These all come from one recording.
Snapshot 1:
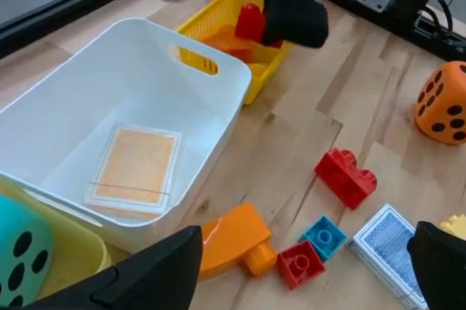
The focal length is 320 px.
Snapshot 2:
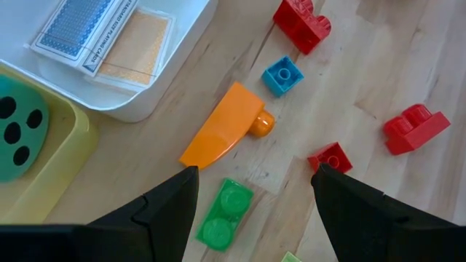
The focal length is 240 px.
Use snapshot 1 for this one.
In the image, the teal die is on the left.
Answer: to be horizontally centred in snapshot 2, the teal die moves right.
